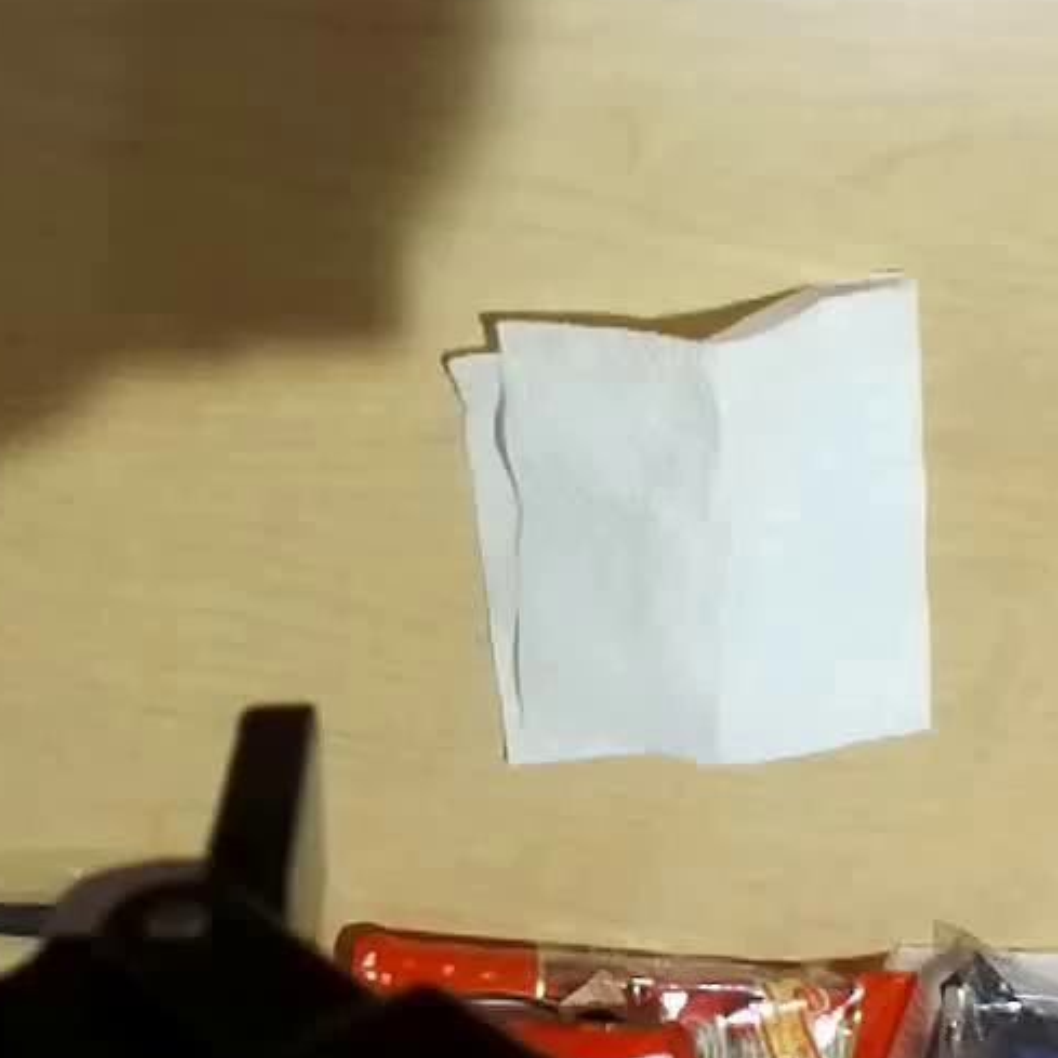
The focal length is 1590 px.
Width-wise, the tissue at pixel (712, 533) comes in at 0.14 meters.
From the viewpoint of this photo, the tissue at pixel (712, 533) is 0.48 meters away.
